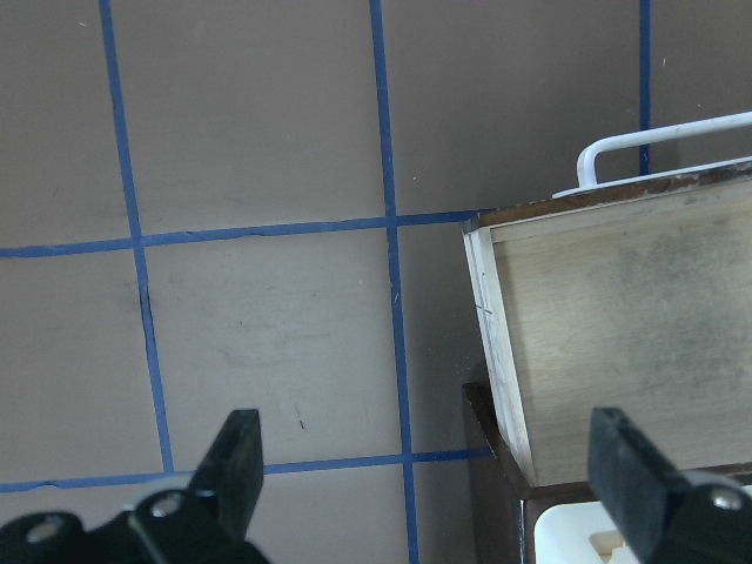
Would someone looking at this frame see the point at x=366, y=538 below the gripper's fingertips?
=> Yes
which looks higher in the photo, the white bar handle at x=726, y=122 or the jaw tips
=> The white bar handle at x=726, y=122
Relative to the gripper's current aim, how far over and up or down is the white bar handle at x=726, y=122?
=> 214 millimetres to the right, then 99 millimetres up
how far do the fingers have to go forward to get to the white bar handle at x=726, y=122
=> Around 242 millimetres
